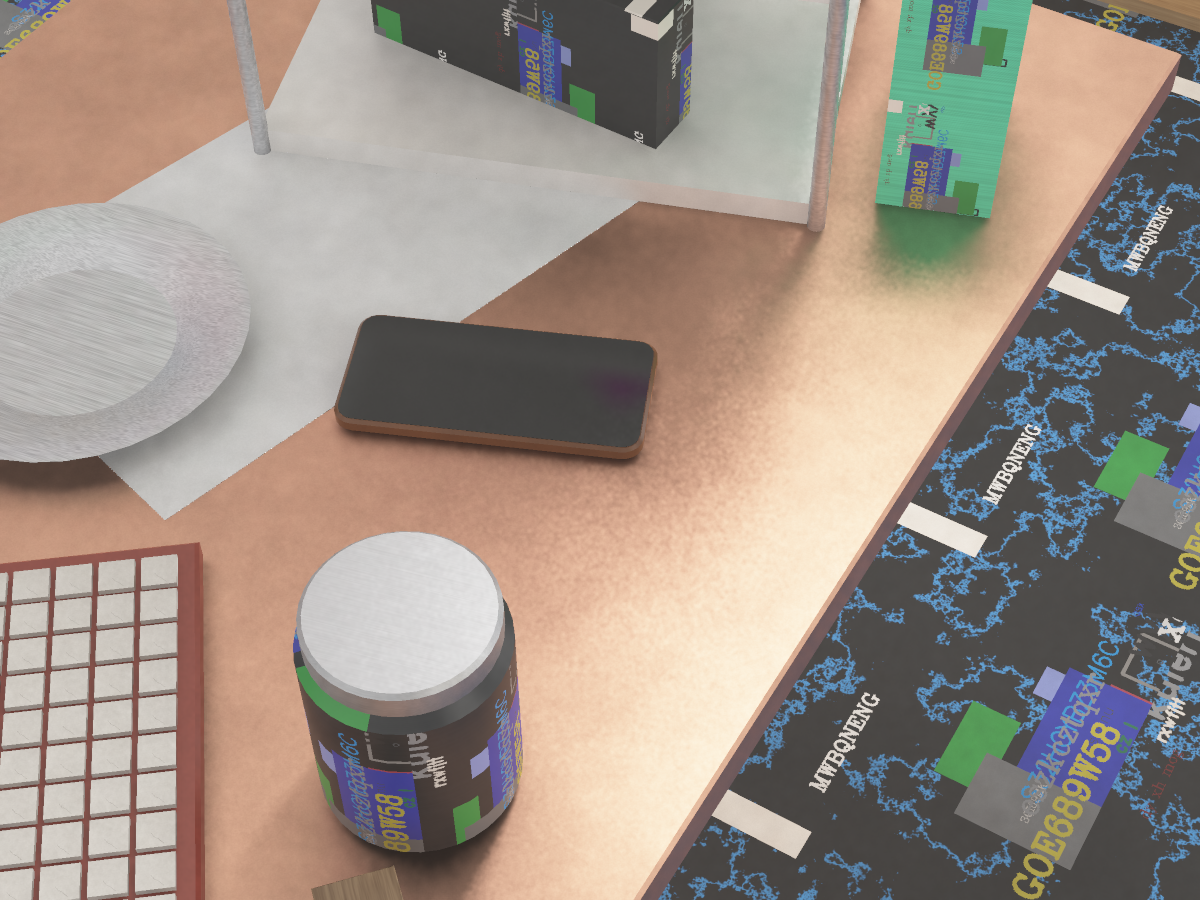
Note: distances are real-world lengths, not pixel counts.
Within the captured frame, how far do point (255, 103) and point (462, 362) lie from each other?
0.667 feet

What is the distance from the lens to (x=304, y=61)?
3.716 feet

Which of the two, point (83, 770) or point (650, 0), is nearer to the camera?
point (83, 770)

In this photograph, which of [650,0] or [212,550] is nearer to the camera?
[212,550]

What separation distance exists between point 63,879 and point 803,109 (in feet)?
1.881

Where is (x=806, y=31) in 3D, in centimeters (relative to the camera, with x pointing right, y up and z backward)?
(11.9, 24.1, -114.7)

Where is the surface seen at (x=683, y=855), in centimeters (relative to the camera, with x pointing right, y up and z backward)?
(3.6, -17.3, -85.2)

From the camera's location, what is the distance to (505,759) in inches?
31.79

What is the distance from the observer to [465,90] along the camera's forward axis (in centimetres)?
111.5

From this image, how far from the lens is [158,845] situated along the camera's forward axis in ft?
2.661

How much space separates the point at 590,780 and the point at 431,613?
0.430ft

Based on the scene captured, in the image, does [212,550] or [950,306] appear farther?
[950,306]

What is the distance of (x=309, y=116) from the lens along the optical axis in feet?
3.616

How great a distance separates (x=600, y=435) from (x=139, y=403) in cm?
22.6

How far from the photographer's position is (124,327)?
1.015 metres

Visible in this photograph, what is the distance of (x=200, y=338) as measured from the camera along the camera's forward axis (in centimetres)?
100.1

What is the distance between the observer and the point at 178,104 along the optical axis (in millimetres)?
1133
